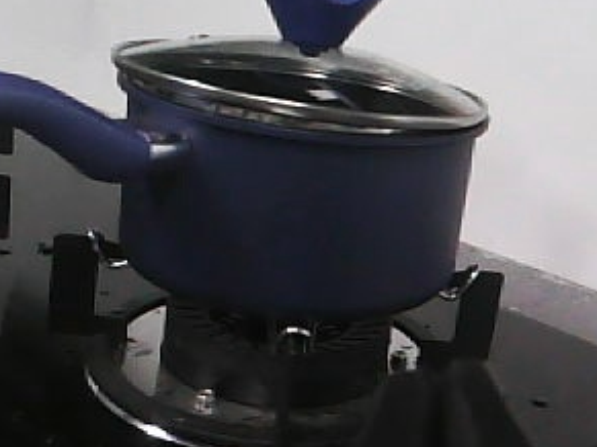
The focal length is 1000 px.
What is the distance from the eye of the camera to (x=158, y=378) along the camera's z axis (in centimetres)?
46.7

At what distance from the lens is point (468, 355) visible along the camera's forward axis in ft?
1.667

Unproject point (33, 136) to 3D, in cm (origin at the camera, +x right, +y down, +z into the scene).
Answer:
(-9.2, -3.1, 37.3)

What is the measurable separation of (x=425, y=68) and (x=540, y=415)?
12.93 inches

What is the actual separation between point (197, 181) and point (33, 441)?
12.5cm

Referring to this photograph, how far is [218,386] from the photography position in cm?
45.3

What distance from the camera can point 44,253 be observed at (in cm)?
62.4

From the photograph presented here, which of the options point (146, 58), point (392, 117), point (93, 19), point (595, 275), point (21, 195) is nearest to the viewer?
point (392, 117)

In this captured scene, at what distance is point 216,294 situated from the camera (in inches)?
16.48

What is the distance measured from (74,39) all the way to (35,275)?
19.29 inches

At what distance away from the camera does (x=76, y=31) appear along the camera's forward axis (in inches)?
40.50

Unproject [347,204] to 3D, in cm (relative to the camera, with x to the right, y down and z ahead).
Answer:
(1.9, -0.8, 40.1)

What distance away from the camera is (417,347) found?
52.0 cm

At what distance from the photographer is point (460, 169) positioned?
17.06 inches

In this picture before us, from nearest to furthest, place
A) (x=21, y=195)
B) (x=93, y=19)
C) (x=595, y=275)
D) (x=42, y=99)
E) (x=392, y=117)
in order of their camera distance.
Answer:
(x=42, y=99) < (x=392, y=117) < (x=595, y=275) < (x=21, y=195) < (x=93, y=19)

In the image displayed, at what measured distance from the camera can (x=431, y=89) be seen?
452 mm

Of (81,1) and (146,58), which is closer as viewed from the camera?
(146,58)

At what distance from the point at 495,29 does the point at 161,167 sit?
1.184 ft

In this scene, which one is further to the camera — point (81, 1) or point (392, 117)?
point (81, 1)

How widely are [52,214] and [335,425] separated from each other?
32.3cm

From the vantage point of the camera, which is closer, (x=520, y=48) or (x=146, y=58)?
(x=146, y=58)

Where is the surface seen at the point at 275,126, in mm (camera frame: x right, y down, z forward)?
(-9, -37, 387)

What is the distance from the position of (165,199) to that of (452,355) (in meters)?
0.175
